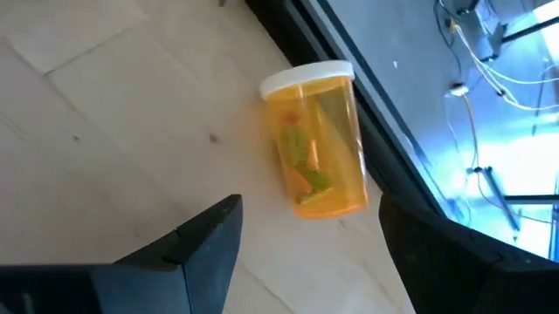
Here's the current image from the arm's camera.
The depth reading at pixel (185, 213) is 122 millimeters.
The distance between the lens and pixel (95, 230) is 102 millimeters.
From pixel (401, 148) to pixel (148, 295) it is 178 millimeters.
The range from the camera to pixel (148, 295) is 46 millimeters.
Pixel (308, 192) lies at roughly 136 millimeters from the camera.
